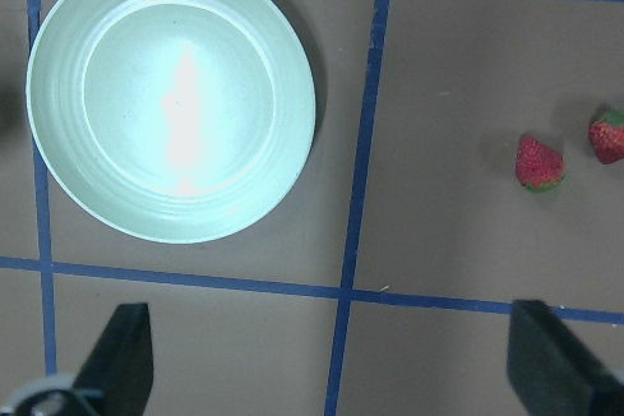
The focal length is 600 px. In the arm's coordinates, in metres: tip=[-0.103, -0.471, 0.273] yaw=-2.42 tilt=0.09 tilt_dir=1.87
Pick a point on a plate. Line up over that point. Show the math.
Plate: pixel (171, 93)
Going straight down, the gripper lands at: (325, 111)
Gap right in the image ≈ -0.107 m
Gap up in the image ≈ 0.015 m
Image right, in the arm's axes = (cos(yaw), sin(yaw)) = (cos(-2.42), sin(-2.42)) = (-0.751, -0.661)
Image up, in the arm's axes = (-sin(yaw), cos(yaw)) = (0.661, -0.751)
Move = gap right × image right + gap up × image up = -0.107 × (-0.751, -0.661) + 0.015 × (0.661, -0.751) = (0.090, 0.059) m
Goal = tip + move = (-0.103, -0.471) + (0.090, 0.059) = (-0.013, -0.412) m
Length of the move = √(0.090² + 0.059²) = 0.108 m
Lined up to begin with (within 0.02 m)? 0.108 ≥ 0.02, so no
